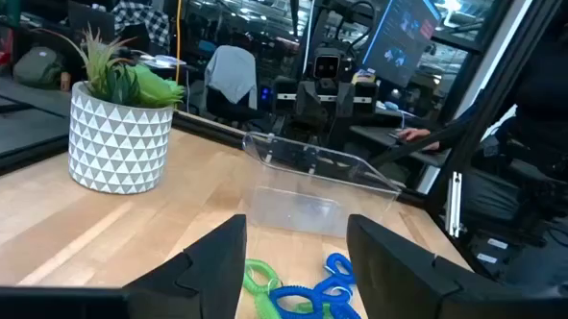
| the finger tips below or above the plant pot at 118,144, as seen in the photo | below |
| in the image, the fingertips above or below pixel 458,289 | above |
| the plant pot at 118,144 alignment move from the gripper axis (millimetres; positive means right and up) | -198, -48 |
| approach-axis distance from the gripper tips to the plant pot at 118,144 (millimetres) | 292 |
